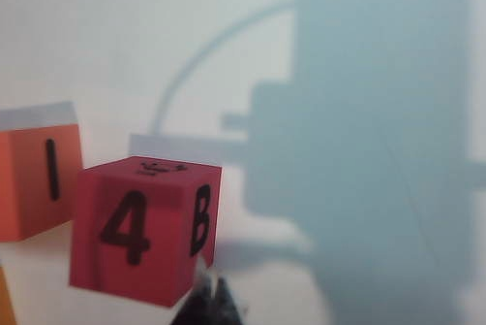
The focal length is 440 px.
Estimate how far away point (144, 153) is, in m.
0.24
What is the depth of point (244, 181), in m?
0.22
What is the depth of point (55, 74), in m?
0.25
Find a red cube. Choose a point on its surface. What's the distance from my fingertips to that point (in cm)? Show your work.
Where the fingertips would meet: at (212, 289), depth: about 9.6 cm
Red cube: at (144, 228), depth: about 18.1 cm
Ahead = object depth - fingertip depth = 18.1 - 9.6 = 8.5 cm
Right of the fingertips: about -3.6 cm
Down from the fingertips: about 0.8 cm
Total distance = sqrt(ahead^2 + right^2 + down^2) = sqrt(8.5^2 + (-3.6)^2 + 0.8^2) = 9.3 cm
